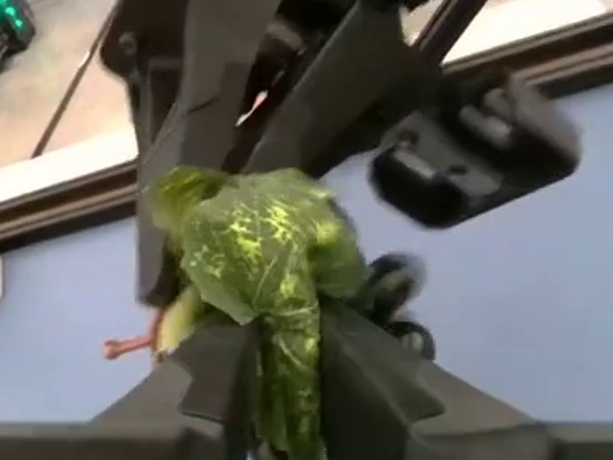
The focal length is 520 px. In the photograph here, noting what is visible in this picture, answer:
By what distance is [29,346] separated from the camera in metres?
0.393

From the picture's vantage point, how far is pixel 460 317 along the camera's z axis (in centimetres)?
32.0

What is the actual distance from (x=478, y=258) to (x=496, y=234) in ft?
0.077

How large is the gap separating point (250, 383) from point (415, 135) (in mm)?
105

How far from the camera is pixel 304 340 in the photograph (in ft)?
0.303

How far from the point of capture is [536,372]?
0.287m

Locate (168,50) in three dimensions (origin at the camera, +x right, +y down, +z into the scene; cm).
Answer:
(-3.6, -4.7, 13.1)

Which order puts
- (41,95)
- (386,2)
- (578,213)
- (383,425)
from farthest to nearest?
(41,95)
(578,213)
(386,2)
(383,425)

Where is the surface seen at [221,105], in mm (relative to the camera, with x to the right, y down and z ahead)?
(-18, -27, 110)

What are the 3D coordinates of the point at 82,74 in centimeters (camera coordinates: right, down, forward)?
(-147.8, -103.0, 326.6)

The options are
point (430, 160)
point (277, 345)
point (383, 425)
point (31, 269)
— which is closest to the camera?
point (383, 425)

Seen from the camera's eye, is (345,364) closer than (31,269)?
Yes

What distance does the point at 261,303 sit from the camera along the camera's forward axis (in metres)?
0.091

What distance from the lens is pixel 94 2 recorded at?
14.406ft

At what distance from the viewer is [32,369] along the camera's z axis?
1.230 ft

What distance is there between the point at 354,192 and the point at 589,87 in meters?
0.198

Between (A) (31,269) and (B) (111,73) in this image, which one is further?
(A) (31,269)

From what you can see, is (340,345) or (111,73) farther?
(111,73)

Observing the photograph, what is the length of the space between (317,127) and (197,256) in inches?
1.92

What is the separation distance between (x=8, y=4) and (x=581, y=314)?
4934 mm

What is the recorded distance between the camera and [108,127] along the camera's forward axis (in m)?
2.605

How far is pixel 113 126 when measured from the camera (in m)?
2.604

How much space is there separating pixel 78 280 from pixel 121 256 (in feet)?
0.143
